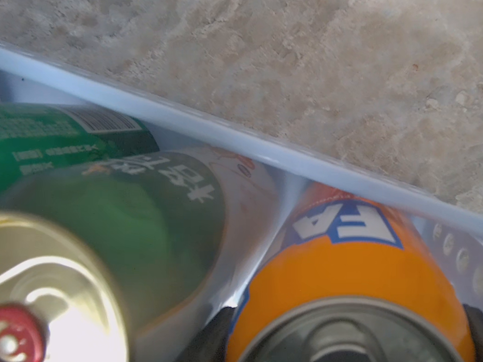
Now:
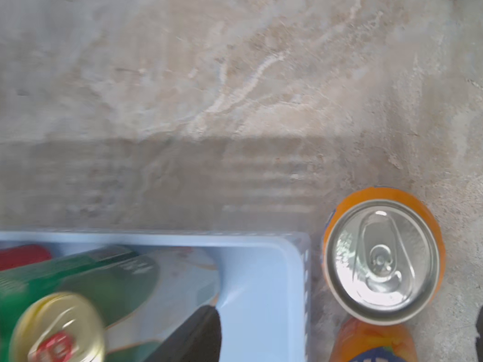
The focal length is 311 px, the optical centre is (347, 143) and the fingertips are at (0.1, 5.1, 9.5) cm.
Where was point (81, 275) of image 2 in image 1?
[77, 177]
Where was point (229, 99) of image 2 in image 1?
out of view
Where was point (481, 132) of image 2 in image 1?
out of view
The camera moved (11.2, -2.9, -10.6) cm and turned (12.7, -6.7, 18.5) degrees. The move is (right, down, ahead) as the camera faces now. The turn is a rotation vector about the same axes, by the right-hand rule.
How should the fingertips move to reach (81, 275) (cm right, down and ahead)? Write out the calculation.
In image 1: (77, 177)
Lens distortion: small
Corrected for the turn = (77, 177) rotated by (-12.7, 6.7, -18.5) degrees = (152, 322)
Disparity in x = 152 - 81 = 71 px
Pixels from centre = 152 - 347 = -195 px
Depth = (focal length × move right - pixels from centre × move ahead) / disparity = (311 × 11.2 - (-195) × (-10.6)) / 71 = (3483.2 - 2067) / 71 = 1416.2 / 71 = 19.9 cm
Right of the camera ≈ -17.0 cm
Down from the camera ≈ 7.9 cm
From the fingertips = (right, down, depth) - fingertips = (-17.0, 7.9, 19.9) - (0.1, 5.1, 9.5) = (-17.1, 2.8, 10.4) cm
If I closed now, would that point be between the fingertips? no
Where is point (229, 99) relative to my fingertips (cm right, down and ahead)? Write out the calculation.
In image 1: out of view, so can't triangulate
Depth ≈ 29.4 cm
Right of the camera ≈ -11.2 cm
Down from the camera ≈ -3.9 cm
From the fingertips = (right, down, depth) - fingertips = (-11.2, -3.9, 29.4) - (0.1, 5.1, 9.5) = (-11.3, -9.0, 19.9) cm
If I closed now, would that point be between the fingertips? no
